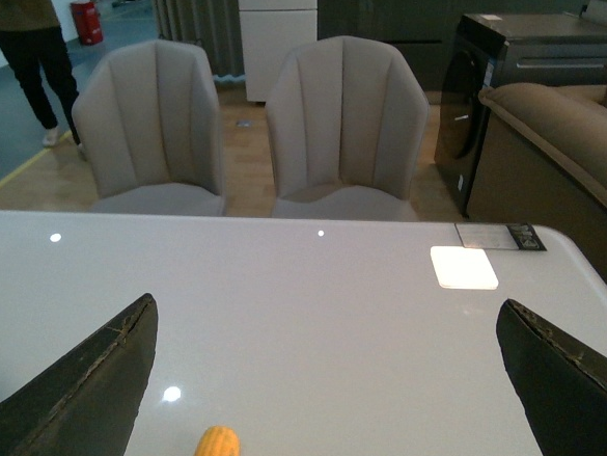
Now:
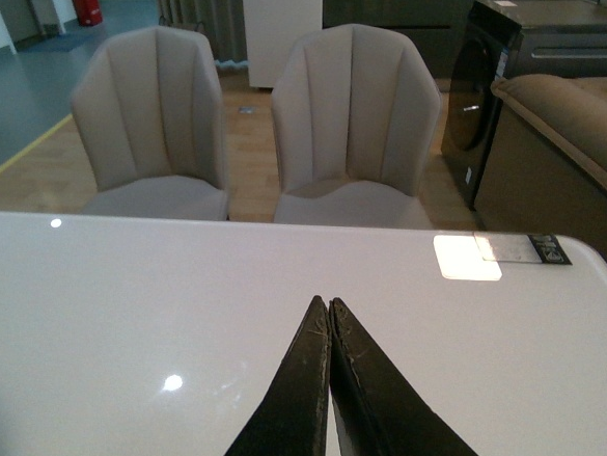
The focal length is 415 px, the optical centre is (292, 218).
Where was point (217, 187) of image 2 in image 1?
[214, 193]
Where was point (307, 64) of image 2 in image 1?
[300, 74]
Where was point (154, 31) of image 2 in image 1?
[153, 45]
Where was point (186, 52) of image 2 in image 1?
[184, 63]
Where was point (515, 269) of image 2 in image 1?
[494, 256]
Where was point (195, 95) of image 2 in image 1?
[193, 104]
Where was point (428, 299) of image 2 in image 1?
[411, 284]
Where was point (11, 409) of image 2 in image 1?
[21, 383]
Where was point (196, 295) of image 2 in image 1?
[193, 283]
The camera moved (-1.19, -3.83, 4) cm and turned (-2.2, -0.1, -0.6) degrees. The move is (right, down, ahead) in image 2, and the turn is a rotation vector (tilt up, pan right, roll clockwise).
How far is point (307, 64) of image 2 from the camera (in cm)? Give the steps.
Same point in image 1: (300, 74)
Lens distortion: small
With the camera's turn undone = (300, 74) rotated by (2.2, 0.1, 0.6) degrees = (302, 56)
Shift in y = 56 − 64 = -8 px, too small to triangulate
Estimated depth ≈ 113.6 cm
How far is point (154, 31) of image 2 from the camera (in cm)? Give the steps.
Same point in image 1: (153, 45)
Lens distortion: small
With the camera's turn undone = (153, 45) rotated by (2.2, 0.1, 0.6) degrees = (153, 25)
Shift in y = 25 − 31 = -6 px, too small to triangulate
Estimated depth ≈ 115.1 cm
